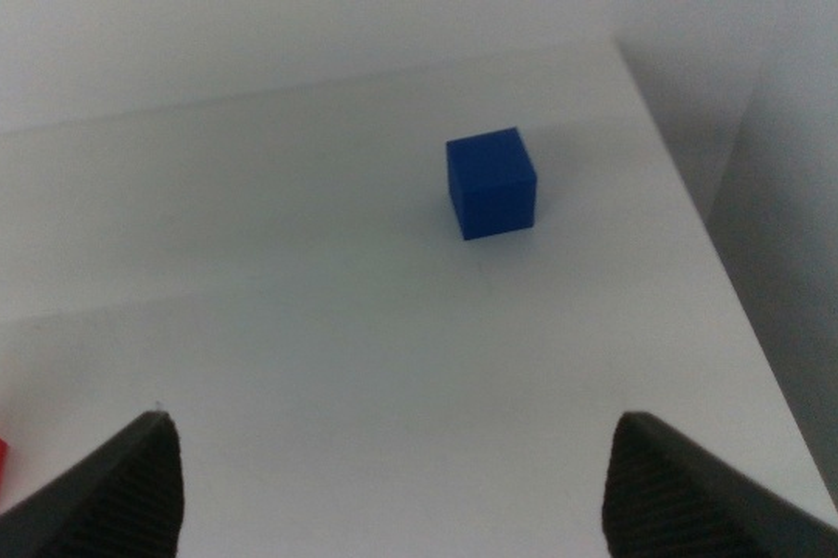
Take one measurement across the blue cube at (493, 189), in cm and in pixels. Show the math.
Real size ≈ 7.0 cm
Opposite edges: (482, 135), (503, 232)
Apparent size = √((503 − 482)² + (232 − 135)²) = 99 px
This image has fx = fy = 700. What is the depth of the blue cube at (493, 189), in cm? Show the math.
Distance from the camera = focal length × real size / apparent size = 700 × 7.0 / 99 = 49.5 cm
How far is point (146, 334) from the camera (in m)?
0.500
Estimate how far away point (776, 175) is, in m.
0.667
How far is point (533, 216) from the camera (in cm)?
49.3
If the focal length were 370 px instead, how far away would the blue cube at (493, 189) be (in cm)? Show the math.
Distance from the camera = focal length × real size / apparent size = 370 × 7.0 / 99 = 26.2 cm
